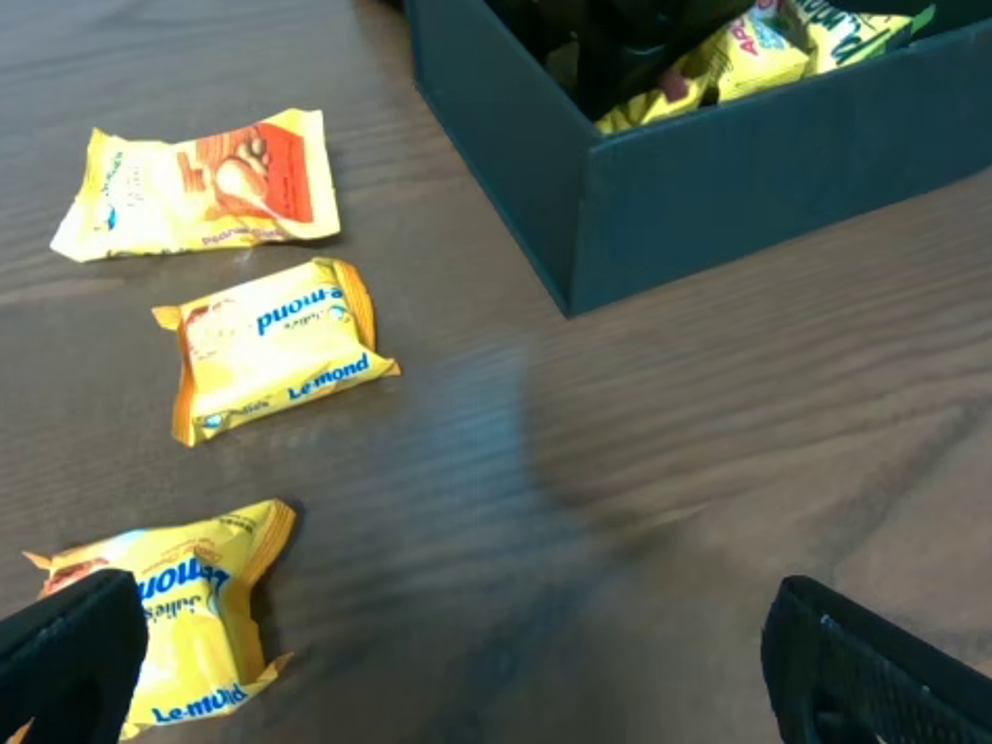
A gripper heading camera-left to come level with the yellow packet at pixel (274,336) halts here. Which error is this, stopped short or overshot? -> Stopped short.
If a tool sits on the right side of the yellow packet at pixel (274,336) in the camera's view and pushes it sideways, will the yellow packet at pixel (274,336) move away from the gripper? -> Yes.
